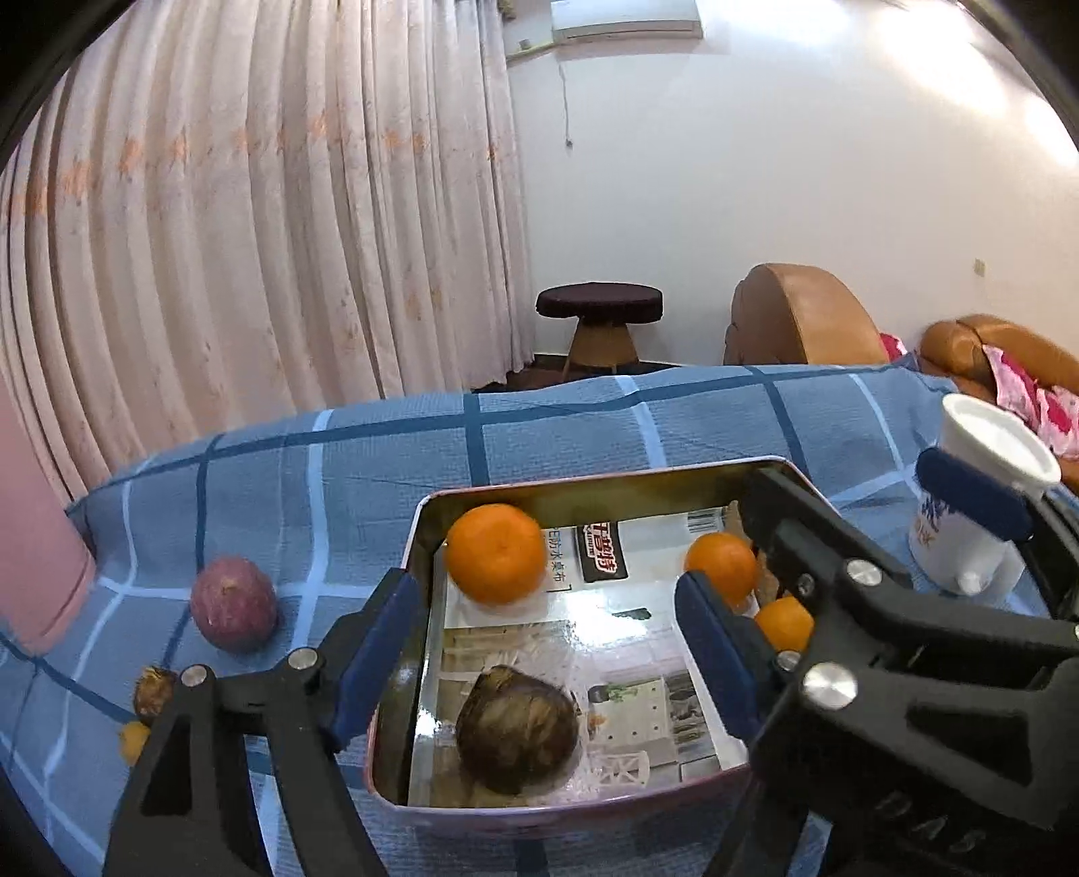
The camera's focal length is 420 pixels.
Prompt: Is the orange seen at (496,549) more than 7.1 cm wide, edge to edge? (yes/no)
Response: No.

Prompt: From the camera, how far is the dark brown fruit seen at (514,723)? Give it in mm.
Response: 117 mm.

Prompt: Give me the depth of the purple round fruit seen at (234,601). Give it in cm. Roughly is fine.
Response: 15 cm.

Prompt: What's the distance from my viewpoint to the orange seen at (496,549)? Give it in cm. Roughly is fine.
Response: 18 cm.

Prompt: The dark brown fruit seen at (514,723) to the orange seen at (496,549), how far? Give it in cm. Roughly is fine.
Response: 8 cm.

